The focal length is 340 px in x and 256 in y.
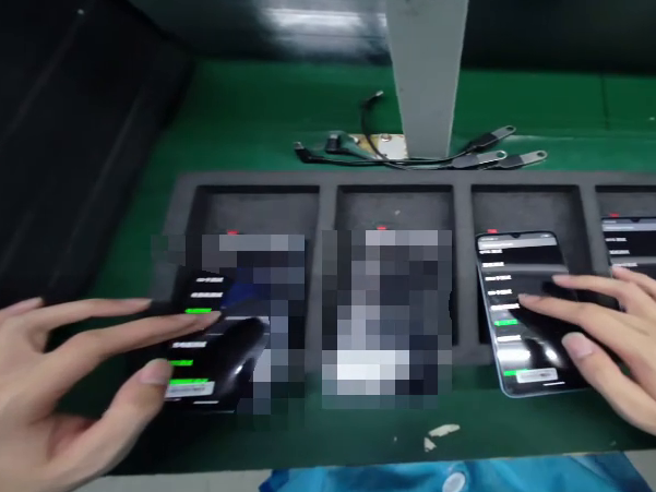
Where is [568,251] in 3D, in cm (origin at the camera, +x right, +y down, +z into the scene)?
(21.0, 0.8, 25.8)

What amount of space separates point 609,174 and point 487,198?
121 millimetres

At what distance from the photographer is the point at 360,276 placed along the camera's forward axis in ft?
0.944

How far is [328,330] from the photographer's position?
0.963ft

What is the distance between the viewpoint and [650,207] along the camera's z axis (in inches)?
9.73

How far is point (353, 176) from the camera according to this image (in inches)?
12.32

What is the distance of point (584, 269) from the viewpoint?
248 millimetres

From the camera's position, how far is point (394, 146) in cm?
34.3

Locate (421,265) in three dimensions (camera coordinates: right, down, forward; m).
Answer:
(0.077, 0.023, 0.284)

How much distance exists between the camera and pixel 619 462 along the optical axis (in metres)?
0.292

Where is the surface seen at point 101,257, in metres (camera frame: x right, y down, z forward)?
(-0.178, 0.012, 0.374)

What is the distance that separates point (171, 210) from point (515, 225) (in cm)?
29.8

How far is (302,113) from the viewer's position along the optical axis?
411 millimetres

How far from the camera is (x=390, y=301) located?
0.945ft

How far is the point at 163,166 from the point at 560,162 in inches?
15.02
